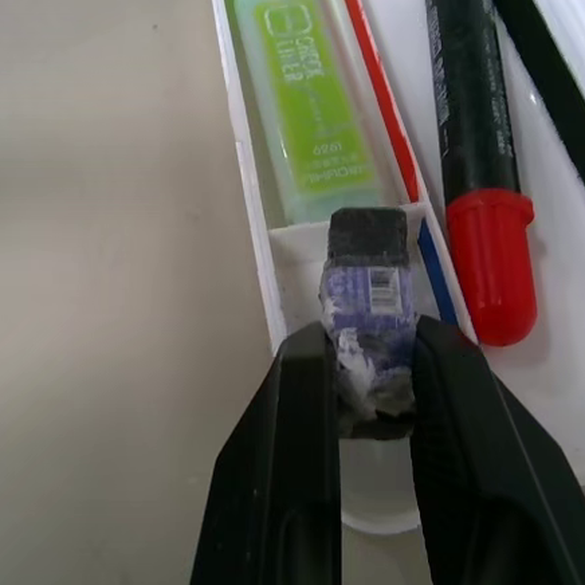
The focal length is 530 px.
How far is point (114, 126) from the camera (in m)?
0.15
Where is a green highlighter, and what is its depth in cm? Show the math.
Pixel: (321, 152)
Opposite edges: (257, 100), (345, 79)
Apparent span = sqrt((345 - 257)^2 + (100 - 79)^2) = 90 px
Physical span ≈ 2.3 cm
Depth = focal length * physical span / apparent span = 530 * 2.3 / 90 = 13.5 cm
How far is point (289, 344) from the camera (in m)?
0.08
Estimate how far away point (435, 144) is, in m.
0.14
